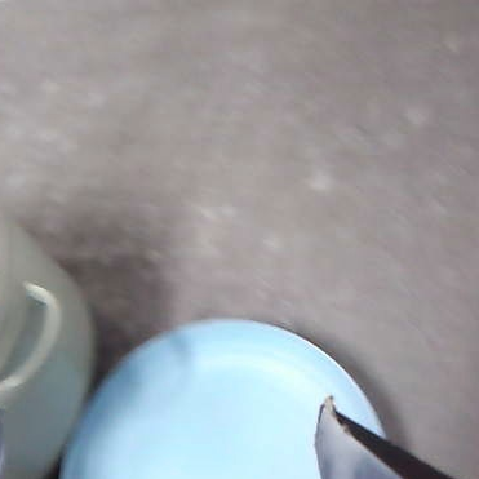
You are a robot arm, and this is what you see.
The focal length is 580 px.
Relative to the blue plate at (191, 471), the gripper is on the left.
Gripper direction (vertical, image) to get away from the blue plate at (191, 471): up.
